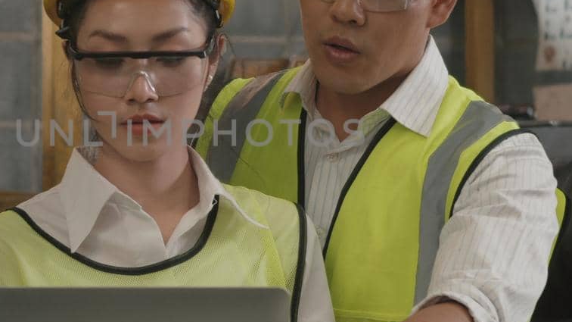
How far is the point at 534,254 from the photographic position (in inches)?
56.5

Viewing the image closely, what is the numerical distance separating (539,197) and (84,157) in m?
0.58

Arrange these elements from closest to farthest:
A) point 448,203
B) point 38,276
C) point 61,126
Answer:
1. point 38,276
2. point 448,203
3. point 61,126

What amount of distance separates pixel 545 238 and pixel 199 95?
47 cm

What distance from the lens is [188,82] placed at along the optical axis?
137 cm

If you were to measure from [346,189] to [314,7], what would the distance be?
0.85ft

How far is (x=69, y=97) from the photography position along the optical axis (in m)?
1.80

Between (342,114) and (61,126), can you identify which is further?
(61,126)

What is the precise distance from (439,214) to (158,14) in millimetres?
478

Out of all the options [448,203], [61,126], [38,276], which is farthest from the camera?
[61,126]

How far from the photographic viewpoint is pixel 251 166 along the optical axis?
5.72ft

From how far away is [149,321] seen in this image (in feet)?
3.51

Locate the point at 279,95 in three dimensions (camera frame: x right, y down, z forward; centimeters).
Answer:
(-1, -10, 180)

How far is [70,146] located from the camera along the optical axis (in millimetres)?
2527

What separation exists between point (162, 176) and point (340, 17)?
341mm

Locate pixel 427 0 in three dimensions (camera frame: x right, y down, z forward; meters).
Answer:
(0.20, -0.22, 1.61)

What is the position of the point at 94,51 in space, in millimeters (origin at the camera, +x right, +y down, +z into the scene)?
(-226, -129, 1345)

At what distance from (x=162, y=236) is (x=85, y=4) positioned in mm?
296

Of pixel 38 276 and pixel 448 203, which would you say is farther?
pixel 448 203

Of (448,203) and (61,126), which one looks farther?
(61,126)

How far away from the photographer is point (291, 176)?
5.58 ft

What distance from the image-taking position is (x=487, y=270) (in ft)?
4.45

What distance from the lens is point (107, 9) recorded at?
1348 mm
